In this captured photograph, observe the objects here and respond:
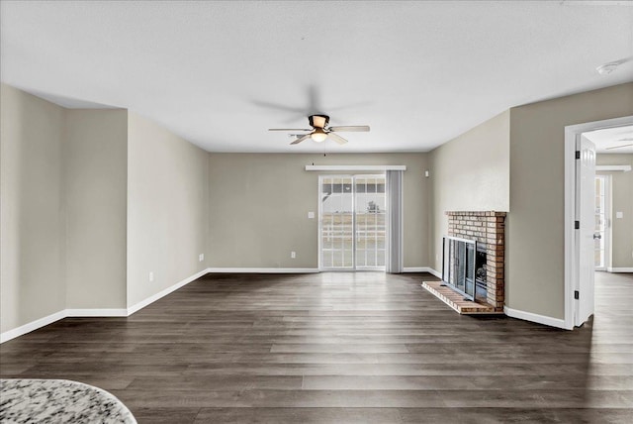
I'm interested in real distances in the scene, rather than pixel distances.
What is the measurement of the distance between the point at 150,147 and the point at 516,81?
4.40 m

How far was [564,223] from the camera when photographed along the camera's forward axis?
3.50 m

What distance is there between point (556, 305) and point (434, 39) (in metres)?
3.13

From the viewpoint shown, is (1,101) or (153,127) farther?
(153,127)

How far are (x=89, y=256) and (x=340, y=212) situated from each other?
14.5ft

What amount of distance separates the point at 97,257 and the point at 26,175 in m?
1.13

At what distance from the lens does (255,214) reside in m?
6.69

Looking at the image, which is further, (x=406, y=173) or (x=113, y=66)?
(x=406, y=173)

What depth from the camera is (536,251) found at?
3.68 meters

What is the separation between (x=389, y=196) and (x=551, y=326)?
363 cm

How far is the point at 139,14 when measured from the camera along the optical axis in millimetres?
2057

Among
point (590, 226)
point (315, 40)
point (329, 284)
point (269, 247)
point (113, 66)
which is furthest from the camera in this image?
point (269, 247)

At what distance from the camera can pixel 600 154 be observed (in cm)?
669

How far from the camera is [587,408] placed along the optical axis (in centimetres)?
210

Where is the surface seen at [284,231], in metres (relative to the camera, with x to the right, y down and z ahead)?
(-0.67, 0.40, 6.69)

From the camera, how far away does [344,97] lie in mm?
3520

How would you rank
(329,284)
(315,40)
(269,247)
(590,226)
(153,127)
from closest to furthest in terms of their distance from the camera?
(315,40) < (590,226) < (153,127) < (329,284) < (269,247)

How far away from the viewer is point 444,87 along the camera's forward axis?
10.6 ft

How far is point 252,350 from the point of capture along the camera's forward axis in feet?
9.75

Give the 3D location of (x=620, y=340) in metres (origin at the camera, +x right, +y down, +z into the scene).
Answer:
(2.99, 1.26, 3.17)

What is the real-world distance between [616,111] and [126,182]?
5348mm

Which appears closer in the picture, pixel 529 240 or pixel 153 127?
pixel 529 240

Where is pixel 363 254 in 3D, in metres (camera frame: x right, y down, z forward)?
(1.00, 0.89, 6.86)
